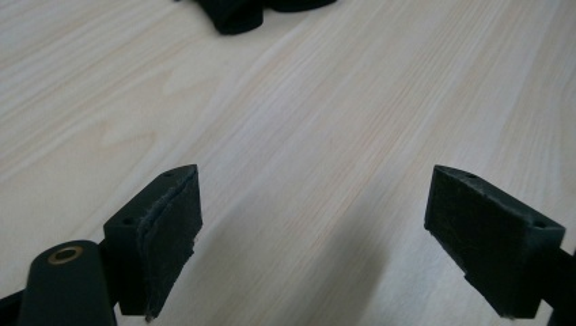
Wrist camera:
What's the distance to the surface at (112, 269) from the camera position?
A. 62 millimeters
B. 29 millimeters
A.
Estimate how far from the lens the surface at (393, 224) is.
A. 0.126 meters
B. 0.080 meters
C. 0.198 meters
A.
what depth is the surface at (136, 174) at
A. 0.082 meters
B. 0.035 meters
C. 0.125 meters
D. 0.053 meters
C.
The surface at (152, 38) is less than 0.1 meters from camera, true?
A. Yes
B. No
B.
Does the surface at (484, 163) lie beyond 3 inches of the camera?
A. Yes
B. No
A.
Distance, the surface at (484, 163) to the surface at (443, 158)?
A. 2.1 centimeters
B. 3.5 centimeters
A.
